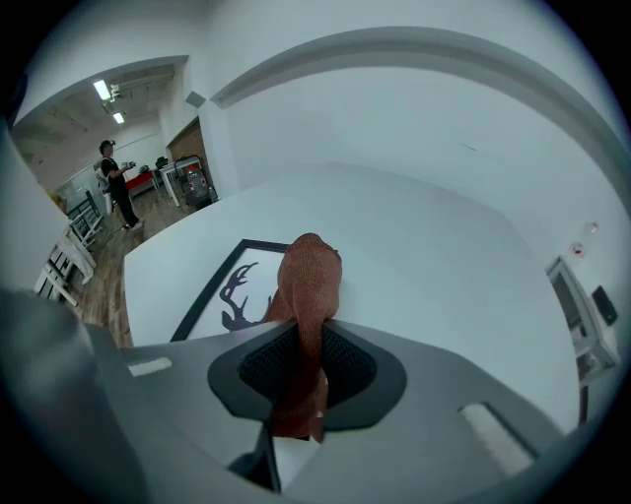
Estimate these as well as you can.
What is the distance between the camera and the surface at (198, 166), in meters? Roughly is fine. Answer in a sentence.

The surface at (198, 166) sits 1.91 m from the camera.

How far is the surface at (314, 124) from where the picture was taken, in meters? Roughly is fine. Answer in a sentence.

The camera sees the surface at (314, 124) at a depth of 0.79 m.

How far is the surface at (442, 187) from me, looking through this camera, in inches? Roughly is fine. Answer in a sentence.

The range from the camera to the surface at (442, 187) is 23 in.

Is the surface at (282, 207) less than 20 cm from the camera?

No.

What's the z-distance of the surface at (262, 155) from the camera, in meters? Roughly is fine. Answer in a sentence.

The surface at (262, 155) lies at roughly 1.20 m from the camera.

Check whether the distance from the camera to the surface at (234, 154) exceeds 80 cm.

Yes.

